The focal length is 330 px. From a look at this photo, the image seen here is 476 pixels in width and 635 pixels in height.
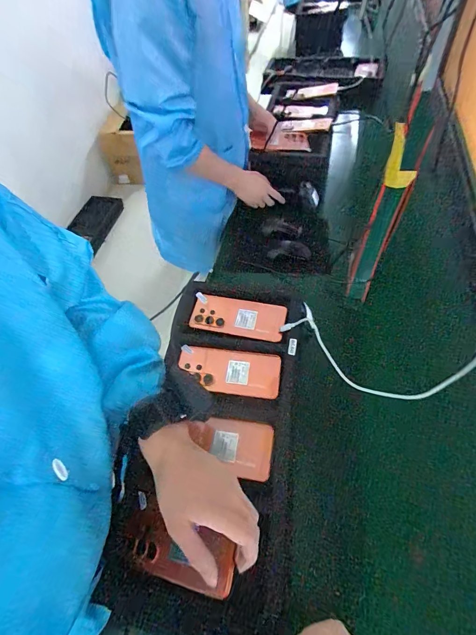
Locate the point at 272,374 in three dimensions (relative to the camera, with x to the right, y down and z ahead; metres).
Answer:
(0.056, 0.092, 0.534)

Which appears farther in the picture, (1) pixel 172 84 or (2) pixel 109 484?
(1) pixel 172 84

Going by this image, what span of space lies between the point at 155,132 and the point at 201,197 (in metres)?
0.177

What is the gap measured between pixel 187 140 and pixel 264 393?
0.566m

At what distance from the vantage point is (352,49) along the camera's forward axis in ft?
5.778

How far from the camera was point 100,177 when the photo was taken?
2.111 meters

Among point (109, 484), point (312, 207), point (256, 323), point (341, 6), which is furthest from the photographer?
point (341, 6)

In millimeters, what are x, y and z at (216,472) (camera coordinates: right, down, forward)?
(-23, 166, 354)

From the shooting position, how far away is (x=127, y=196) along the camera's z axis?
7.018 ft

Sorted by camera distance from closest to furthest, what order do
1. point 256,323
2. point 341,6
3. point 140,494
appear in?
point 140,494 < point 256,323 < point 341,6

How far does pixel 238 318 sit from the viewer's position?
594mm

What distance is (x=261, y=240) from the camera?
2.830 feet

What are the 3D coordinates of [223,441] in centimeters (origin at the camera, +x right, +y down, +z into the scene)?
(-2.1, 17.8, 47.4)

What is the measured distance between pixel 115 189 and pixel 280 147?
61.71 inches

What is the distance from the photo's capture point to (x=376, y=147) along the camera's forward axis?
104.9 centimetres

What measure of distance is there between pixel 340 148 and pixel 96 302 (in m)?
1.114

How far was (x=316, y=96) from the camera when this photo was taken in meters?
1.065

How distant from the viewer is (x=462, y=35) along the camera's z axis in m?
0.347

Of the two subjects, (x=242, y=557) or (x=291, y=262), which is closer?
(x=242, y=557)

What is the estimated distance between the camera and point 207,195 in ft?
2.691

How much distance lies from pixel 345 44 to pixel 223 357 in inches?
80.75

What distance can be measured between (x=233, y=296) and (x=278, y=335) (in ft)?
0.396
